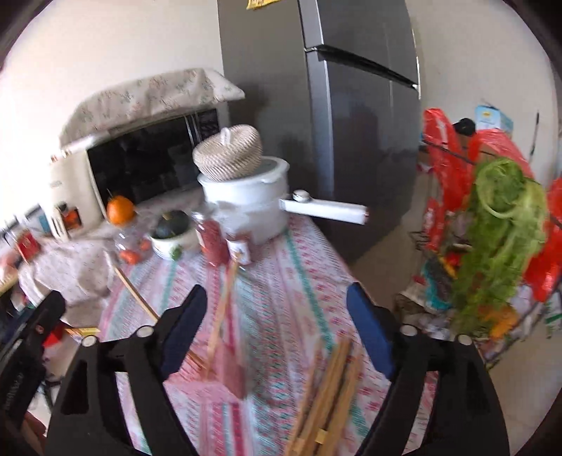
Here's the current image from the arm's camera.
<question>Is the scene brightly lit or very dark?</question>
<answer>Brightly lit</answer>
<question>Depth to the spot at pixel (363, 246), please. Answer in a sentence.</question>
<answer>Looking through the camera, the spot at pixel (363, 246) is about 88.8 cm away.</answer>
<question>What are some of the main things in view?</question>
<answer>Fridge, microwave, table, jars, wooden utensils, bags</answer>
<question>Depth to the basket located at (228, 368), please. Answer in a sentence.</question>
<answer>The basket located at (228, 368) is at a depth of 22.3 cm.</answer>
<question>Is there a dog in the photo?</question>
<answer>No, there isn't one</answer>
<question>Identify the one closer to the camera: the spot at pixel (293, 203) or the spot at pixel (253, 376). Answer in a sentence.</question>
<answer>Comparing the spot at pixel (293, 203) and the spot at pixel (253, 376), the smaller distance from the camera belongs to the spot at pixel (253, 376).</answer>
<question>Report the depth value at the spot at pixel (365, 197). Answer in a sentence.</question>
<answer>The picture puts the spot at pixel (365, 197) at a depth of 74.9 cm.</answer>
